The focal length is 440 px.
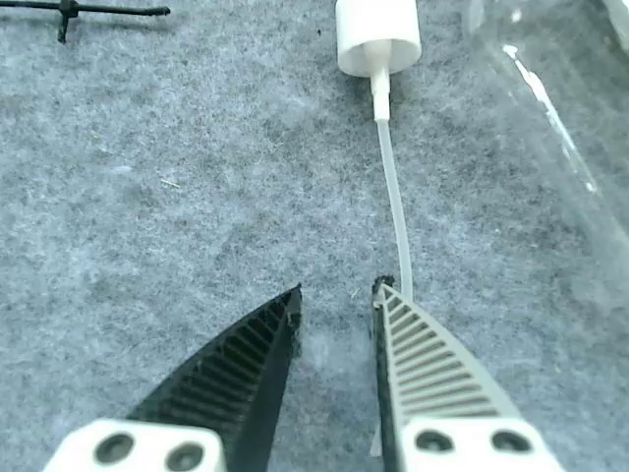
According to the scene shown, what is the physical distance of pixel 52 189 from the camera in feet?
0.476

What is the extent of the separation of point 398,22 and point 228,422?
10.2 cm

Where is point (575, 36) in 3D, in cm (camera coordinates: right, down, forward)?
(7.4, -5.6, 12.6)

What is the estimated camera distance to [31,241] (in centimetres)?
14.5

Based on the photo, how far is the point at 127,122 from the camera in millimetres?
143

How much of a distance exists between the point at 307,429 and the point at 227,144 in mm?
88

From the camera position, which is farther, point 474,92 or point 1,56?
point 1,56

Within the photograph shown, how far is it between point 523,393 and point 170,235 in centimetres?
11.3

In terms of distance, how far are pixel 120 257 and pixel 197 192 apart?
3.2 centimetres

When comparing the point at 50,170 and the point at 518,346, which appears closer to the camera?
the point at 518,346

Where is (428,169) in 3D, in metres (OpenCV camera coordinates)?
(0.033, -0.019, 0.129)

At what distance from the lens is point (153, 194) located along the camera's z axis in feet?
0.459

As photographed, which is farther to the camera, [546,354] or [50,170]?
[50,170]

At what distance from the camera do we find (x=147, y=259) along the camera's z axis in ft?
0.456

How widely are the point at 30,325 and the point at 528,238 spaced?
0.155m

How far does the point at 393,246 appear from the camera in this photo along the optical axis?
0.129m

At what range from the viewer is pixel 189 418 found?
8.2cm

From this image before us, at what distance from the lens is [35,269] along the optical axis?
0.474ft

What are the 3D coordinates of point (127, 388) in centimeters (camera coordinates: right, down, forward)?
(-5.7, 4.7, 13.7)

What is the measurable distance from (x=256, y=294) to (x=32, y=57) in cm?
11.0

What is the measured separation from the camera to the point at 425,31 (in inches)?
5.19
